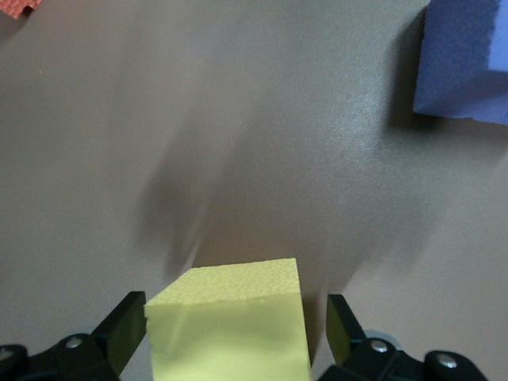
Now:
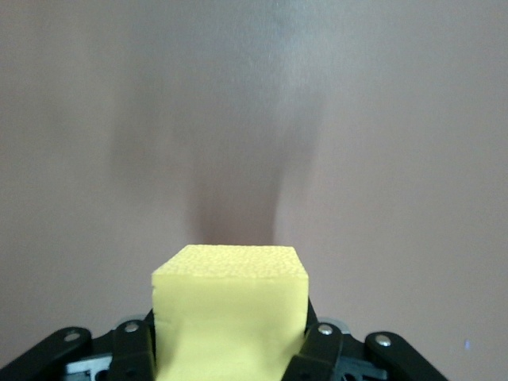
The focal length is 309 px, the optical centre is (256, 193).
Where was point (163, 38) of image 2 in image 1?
[214, 222]
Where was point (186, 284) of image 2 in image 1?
moved
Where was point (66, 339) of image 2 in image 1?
on the gripper
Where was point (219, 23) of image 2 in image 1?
[287, 225]
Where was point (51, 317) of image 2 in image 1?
out of view
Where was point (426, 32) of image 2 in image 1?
out of view
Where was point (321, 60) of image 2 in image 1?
[407, 312]
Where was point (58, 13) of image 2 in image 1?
[107, 160]
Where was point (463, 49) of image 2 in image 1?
out of view
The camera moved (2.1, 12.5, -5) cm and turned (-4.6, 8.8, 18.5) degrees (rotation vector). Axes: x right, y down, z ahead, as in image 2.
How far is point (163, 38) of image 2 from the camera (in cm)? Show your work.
Match in image 1: (214, 222)
Lens distortion: small
With the camera's turn undone = (214, 222) rotated by (4.6, -8.8, -18.5) degrees = (173, 218)
Shift in y = 218 - 38 = 180 px
Pixels from centre = 218 - 193 = 25 px
Depth = (focal length · move down - pixels from centre · move ahead) / shift = (309 · 12.5 - 25 · (-5)) / 180 = (3862.5 - (-125)) / 180 = 3987.5 / 180 = 22.2 cm
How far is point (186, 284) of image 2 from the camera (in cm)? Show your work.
Match in image 1: it moved, so can't triangulate
Depth ≈ 11.4 cm
